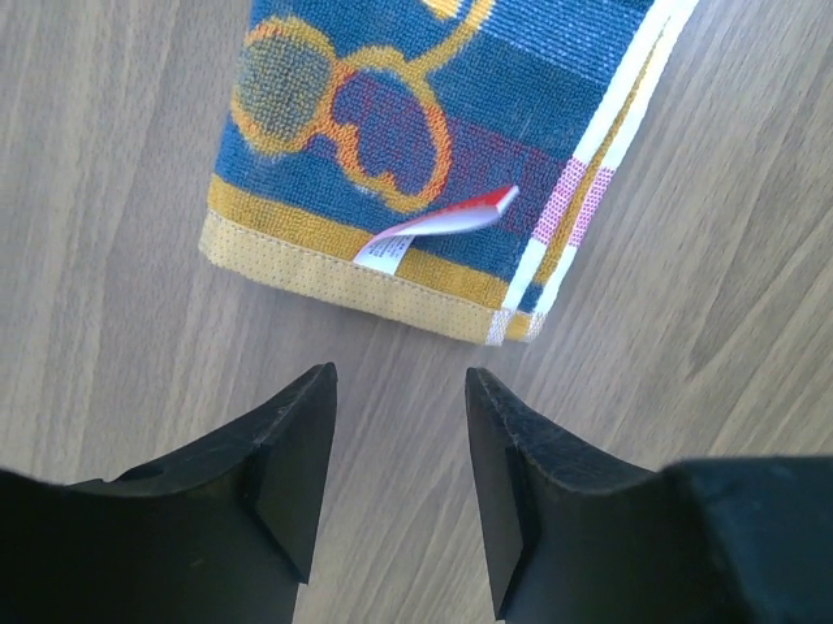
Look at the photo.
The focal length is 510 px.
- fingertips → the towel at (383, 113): 8.4 cm
